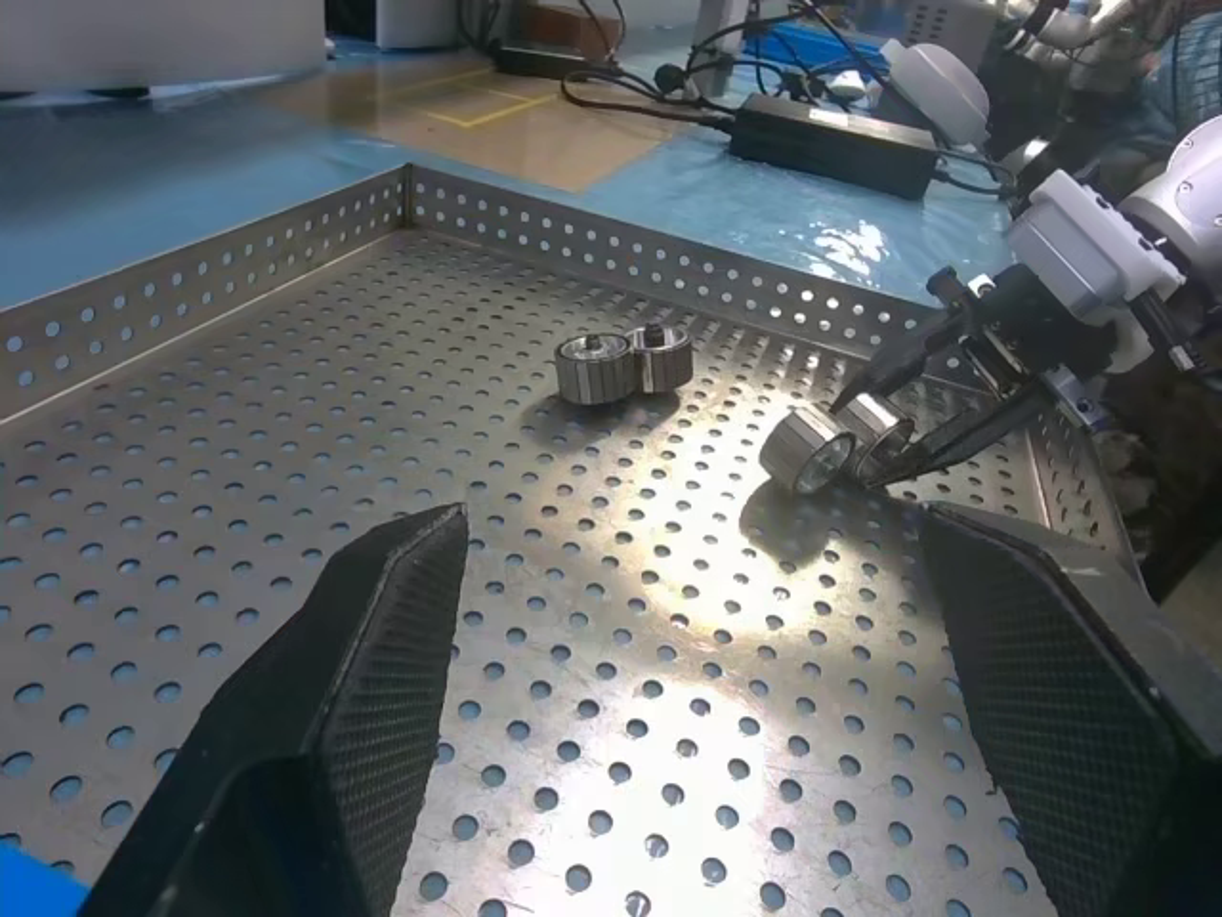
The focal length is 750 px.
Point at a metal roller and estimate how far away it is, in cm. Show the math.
Pixel: (596, 373)
Opposite edges: (556, 368), (634, 368)
Apparent size = 634 − 556 = 78 px
Actual size ≈ 3.4 cm
Depth = focal length × actual size ÷ apparent size = 750 × 3.4 ÷ 78 = 32.7 cm
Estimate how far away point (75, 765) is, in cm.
17.0
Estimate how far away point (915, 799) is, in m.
0.199
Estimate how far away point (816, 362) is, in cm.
40.2
